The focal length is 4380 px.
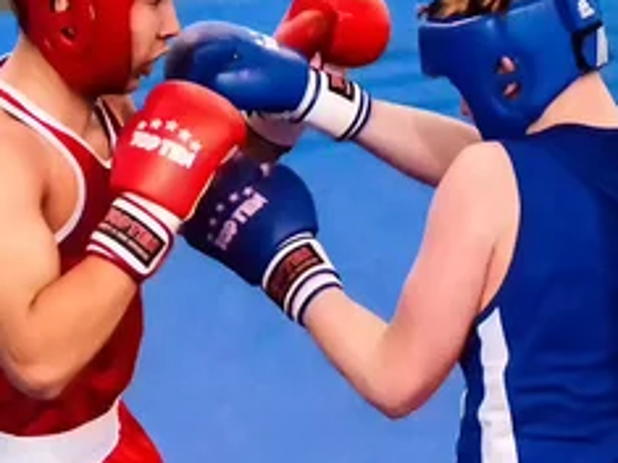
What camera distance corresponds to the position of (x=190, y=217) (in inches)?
170

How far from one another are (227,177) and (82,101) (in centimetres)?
19

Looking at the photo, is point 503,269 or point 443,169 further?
point 443,169

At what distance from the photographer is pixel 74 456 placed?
450cm

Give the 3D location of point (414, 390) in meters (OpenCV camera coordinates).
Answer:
(0.10, 0.15, 4.16)

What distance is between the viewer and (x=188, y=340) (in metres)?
7.39

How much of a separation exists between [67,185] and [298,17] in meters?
0.89

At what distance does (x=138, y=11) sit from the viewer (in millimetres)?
4237

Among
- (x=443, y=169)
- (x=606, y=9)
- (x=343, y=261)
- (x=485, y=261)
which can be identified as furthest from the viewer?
(x=606, y=9)

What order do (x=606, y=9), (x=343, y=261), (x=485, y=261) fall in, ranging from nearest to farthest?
(x=485, y=261)
(x=343, y=261)
(x=606, y=9)

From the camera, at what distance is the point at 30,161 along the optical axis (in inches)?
167

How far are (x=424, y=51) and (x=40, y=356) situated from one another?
568 millimetres

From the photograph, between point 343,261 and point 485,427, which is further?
point 343,261

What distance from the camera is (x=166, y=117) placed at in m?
4.25

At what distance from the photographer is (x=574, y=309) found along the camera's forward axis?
4.10 meters

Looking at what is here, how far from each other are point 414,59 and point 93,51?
16.1 feet

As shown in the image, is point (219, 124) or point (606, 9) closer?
point (219, 124)

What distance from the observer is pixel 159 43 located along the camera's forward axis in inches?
171

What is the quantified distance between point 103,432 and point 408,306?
54 cm

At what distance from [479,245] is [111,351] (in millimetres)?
596

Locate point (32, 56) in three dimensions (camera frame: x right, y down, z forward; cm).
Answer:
(-28, -18, 438)

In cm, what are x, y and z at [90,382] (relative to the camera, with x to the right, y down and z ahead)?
(-22, 15, 446)

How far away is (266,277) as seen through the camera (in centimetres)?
439
